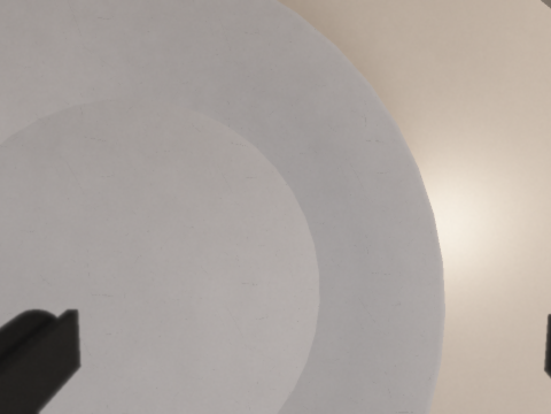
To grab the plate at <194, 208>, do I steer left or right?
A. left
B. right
A
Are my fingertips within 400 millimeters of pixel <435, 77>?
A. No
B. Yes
B
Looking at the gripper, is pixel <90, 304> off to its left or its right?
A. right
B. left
B
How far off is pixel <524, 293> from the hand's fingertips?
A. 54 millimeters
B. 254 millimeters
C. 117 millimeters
B
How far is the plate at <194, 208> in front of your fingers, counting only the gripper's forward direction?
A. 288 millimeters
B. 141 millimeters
B
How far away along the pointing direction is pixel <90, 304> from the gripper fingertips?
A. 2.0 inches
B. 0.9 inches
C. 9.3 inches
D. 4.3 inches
D
